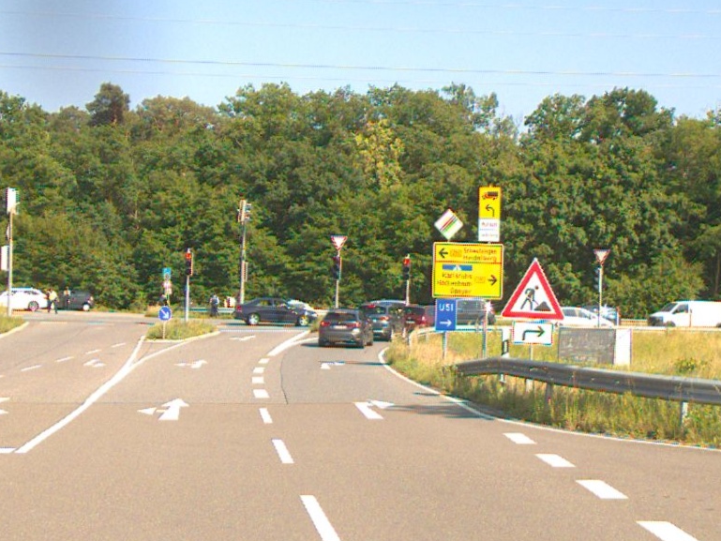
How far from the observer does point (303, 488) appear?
1345 centimetres

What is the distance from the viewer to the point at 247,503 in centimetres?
1224

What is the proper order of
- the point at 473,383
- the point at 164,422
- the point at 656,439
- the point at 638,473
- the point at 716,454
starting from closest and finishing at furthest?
the point at 638,473 → the point at 716,454 → the point at 656,439 → the point at 164,422 → the point at 473,383

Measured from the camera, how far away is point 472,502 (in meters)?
12.6

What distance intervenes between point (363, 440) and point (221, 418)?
4.39m

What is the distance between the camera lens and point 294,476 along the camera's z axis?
14.4 meters

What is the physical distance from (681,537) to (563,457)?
6137mm

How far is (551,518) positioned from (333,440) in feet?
23.8

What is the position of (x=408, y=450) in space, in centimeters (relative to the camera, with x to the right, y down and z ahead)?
(55, 197, 1731)

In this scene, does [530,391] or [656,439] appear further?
[530,391]

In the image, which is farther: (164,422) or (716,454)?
(164,422)

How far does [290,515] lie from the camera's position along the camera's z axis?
1169cm

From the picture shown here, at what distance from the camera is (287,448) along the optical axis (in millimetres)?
17654

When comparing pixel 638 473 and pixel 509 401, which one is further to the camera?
pixel 509 401

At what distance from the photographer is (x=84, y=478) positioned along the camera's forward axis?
13973mm

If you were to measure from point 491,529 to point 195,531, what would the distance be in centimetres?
217

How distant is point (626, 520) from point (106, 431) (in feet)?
31.5

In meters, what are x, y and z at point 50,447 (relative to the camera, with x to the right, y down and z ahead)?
(-3.60, 1.95, 17.44)

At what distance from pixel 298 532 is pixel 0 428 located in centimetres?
1022

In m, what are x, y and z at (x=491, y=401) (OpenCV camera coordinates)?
(2.26, 2.15, 25.95)

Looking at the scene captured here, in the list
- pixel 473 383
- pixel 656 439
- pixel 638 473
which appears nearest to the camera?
pixel 638 473

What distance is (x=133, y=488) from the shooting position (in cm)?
1317

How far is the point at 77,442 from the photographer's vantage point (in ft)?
58.9
